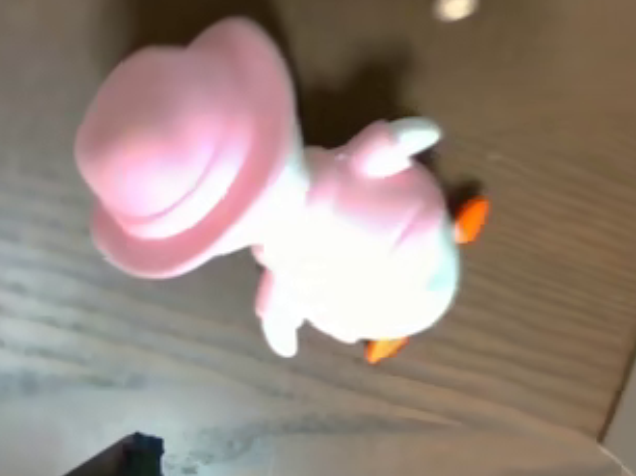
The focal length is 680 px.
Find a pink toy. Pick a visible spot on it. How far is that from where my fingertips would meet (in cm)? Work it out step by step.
Where the fingertips would meet: pixel (389, 473), depth ≈ 9.5 cm
Pink toy: pixel (210, 188), depth ≈ 15.0 cm
Ahead = object depth − fingertip depth = 15.0 − 9.5 = 5.5 cm
Right of the fingertips ≈ -4.0 cm
Down from the fingertips ≈ -4.4 cm
Straight-line distance = √(ahead² + right² + down²) = √(5.5² + (-4.0)² + (-4.4)²) = 8.1 cm
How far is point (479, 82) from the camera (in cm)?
22.2
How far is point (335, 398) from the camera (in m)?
0.234
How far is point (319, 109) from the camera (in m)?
0.207
